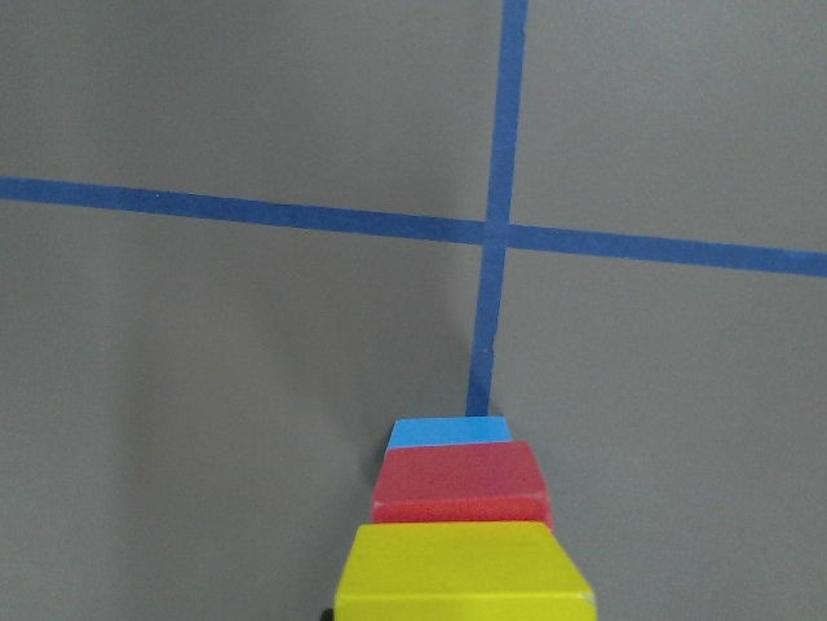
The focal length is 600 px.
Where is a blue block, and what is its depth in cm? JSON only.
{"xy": [463, 430], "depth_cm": 24.9}
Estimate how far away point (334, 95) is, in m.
0.252
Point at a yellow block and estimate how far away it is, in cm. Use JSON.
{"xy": [437, 569], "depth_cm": 14.2}
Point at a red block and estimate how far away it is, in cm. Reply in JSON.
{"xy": [492, 481], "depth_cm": 18.1}
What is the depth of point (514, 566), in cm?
14.2
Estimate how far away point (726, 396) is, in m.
0.259
